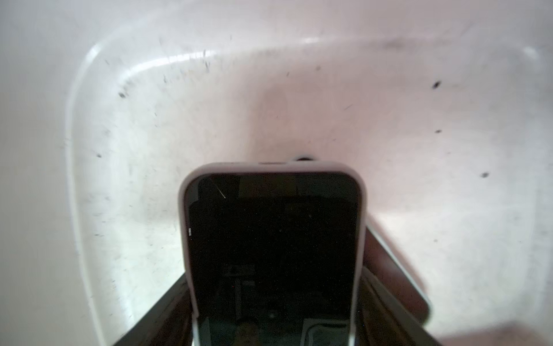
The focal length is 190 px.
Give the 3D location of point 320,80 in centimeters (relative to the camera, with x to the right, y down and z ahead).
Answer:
(3.0, -5.4, 12.4)

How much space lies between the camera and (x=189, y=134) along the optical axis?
123 millimetres

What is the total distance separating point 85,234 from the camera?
12.6cm

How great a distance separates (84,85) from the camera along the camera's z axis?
0.363ft

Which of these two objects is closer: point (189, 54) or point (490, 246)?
point (189, 54)

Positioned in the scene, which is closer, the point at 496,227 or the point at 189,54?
the point at 189,54

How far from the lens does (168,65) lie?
116 millimetres

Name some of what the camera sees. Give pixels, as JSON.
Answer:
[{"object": "phone", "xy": [272, 239]}]

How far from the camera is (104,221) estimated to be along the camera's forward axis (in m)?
0.13

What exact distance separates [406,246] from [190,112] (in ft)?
0.57

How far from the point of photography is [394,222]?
5.47 inches

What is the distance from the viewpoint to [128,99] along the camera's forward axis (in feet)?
0.39

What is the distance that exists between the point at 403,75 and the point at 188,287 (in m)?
0.17

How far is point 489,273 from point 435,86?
0.14 m

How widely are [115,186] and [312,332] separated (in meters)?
0.14

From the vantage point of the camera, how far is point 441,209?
14.0 cm

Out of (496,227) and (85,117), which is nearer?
(85,117)

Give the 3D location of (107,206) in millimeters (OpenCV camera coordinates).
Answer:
(-107, 21, 125)
